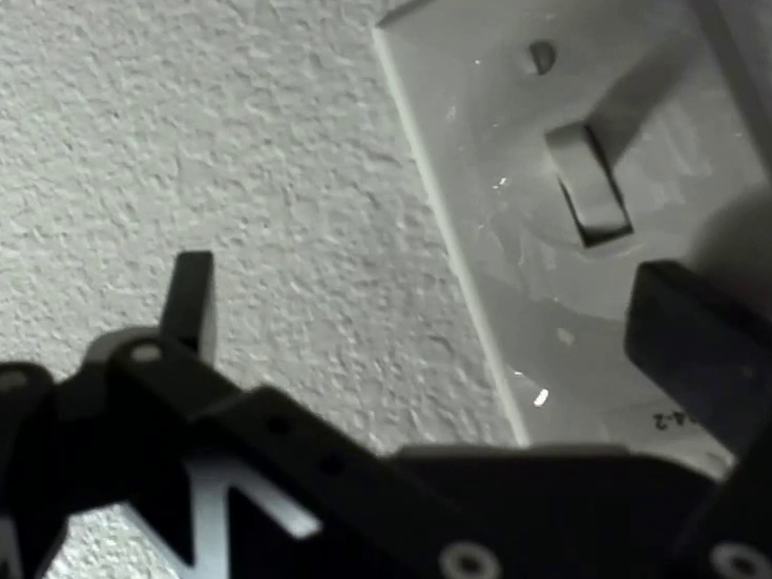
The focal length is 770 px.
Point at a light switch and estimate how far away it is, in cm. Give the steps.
Location: (587, 181)
Edge pixels: (564, 125), (610, 240)
Size in the image = sqrt((610 - 564)**2 + (240 - 125)**2) = 124 px
Real size ~ 2.6 cm
Depth = focal length * real size / size in the image = 770 * 2.6 / 124 = 16.1 cm
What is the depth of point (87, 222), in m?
0.25
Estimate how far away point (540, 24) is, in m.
0.17
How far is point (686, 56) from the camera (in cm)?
15.7
